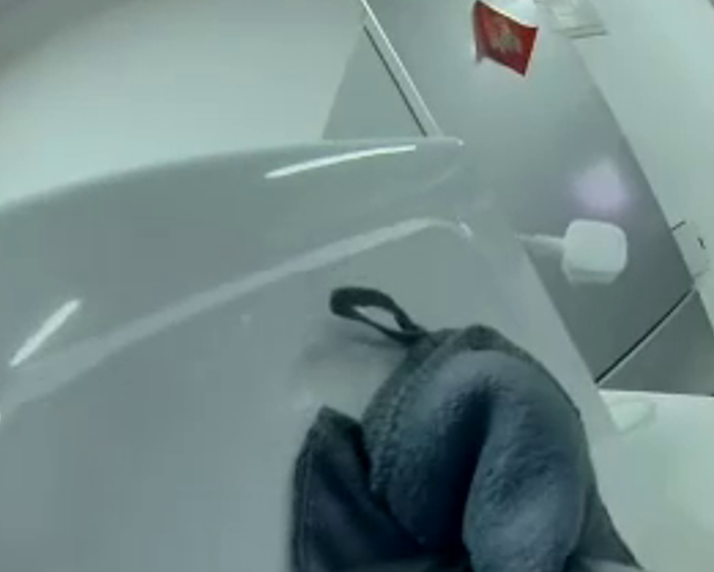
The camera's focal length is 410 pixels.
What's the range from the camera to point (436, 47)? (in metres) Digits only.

0.742

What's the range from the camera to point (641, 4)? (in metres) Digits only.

1.364

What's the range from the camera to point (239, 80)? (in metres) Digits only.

1.394

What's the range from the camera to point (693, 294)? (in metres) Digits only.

0.772

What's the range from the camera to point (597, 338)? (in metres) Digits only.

0.661

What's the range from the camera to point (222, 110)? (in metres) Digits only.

1.373

